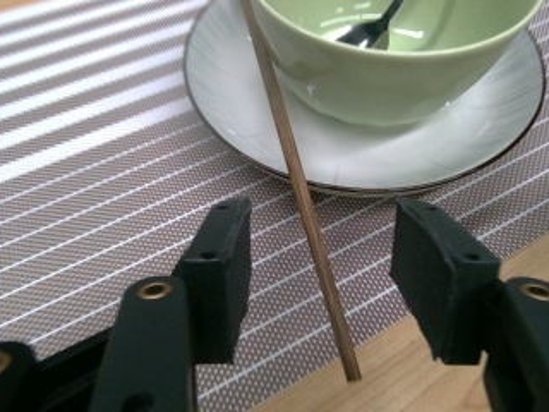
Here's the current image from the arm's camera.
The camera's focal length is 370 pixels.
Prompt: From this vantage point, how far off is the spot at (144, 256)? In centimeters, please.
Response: The spot at (144, 256) sits about 17.0 cm away.

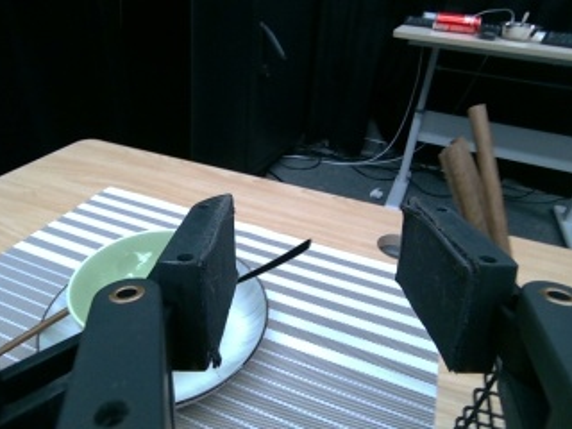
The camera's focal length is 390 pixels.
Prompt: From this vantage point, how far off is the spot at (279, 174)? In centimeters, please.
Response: The spot at (279, 174) sits about 193.8 cm away.

